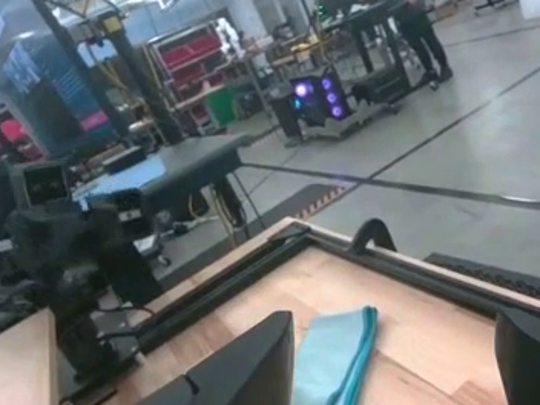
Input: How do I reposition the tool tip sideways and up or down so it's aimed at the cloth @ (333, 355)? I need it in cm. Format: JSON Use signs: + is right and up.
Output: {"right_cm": -2.5, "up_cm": -24.4}
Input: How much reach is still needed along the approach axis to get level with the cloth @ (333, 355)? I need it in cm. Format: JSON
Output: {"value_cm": 36.1}
